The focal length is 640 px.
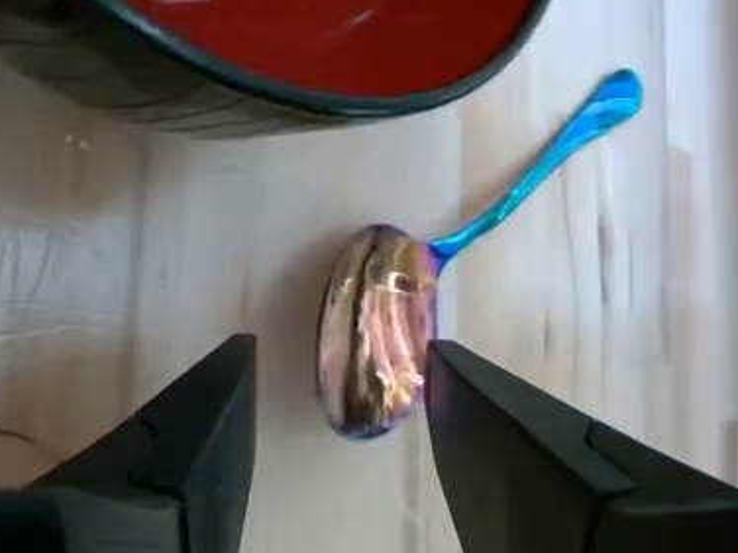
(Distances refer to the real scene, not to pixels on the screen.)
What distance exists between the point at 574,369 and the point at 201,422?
18.2 centimetres

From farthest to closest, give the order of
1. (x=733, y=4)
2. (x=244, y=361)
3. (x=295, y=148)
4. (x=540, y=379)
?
(x=733, y=4) → (x=540, y=379) → (x=295, y=148) → (x=244, y=361)

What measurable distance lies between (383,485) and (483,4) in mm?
118

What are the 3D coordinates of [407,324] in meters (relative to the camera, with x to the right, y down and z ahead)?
(0.008, 0.011, 0.144)

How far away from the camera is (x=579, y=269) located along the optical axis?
0.773 feet

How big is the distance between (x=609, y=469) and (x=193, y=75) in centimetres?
5.7

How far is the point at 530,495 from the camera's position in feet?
0.24

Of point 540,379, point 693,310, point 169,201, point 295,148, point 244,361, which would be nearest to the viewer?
point 244,361

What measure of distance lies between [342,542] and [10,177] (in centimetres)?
11.3

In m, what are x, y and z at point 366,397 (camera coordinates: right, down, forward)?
(-0.001, 0.024, 0.130)

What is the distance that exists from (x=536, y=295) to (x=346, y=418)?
0.11m

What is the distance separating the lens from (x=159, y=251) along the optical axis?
127mm

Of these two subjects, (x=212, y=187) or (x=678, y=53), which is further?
(x=678, y=53)

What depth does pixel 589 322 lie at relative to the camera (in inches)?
9.38

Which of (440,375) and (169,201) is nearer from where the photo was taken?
(440,375)

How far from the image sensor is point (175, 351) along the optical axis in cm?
12.9

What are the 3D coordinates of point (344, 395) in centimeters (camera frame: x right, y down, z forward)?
(-0.5, 2.3, 12.8)

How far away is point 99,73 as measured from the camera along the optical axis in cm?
6.7

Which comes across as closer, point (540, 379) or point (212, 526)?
point (212, 526)

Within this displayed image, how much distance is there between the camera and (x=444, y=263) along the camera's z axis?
0.18 metres

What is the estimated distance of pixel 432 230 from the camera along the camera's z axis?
184mm

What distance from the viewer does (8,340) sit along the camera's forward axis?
10.7cm

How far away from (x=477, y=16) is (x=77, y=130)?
7.6cm
